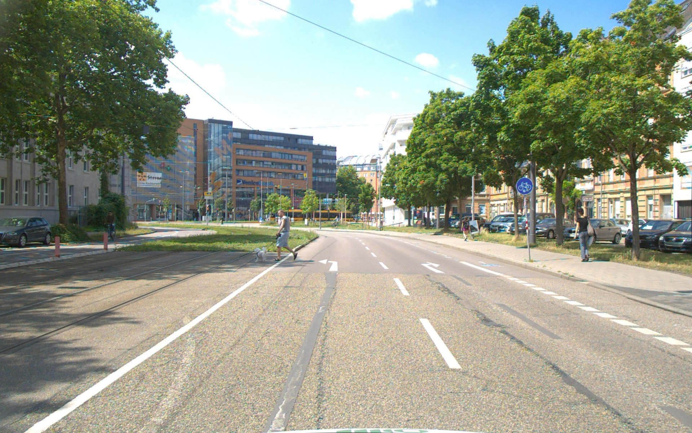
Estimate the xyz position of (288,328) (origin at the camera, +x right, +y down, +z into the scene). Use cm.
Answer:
(-88, 154, 814)

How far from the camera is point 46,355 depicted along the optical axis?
21.5ft

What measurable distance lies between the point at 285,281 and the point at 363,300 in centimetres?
317

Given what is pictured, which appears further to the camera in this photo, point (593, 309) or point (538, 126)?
point (538, 126)

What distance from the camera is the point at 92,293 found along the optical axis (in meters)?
11.7

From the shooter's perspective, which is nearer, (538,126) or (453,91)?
(538,126)

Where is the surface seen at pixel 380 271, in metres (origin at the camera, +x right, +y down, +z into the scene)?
(0.81, 1.58, 16.56)

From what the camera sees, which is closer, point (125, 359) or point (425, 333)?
point (125, 359)

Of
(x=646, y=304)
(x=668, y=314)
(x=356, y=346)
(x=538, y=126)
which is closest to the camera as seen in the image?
(x=356, y=346)

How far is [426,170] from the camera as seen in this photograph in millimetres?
51627

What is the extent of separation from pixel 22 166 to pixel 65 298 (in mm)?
42390

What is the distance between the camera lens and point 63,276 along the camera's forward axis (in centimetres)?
1479

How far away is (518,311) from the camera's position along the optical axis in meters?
10.1

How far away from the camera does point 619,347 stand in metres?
7.37

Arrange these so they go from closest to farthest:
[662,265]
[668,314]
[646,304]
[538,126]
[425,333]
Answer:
[425,333] → [668,314] → [646,304] → [662,265] → [538,126]

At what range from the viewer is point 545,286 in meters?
13.9

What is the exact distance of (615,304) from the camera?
37.5ft

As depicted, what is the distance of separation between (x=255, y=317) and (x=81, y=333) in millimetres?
2466

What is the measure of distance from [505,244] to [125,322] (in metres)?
26.4

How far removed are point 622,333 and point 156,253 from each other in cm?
1828

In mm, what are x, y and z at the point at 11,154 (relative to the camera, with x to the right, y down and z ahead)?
(-22532, -3706, 38562)

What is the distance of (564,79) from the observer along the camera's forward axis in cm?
2438

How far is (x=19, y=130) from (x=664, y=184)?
47.4 metres
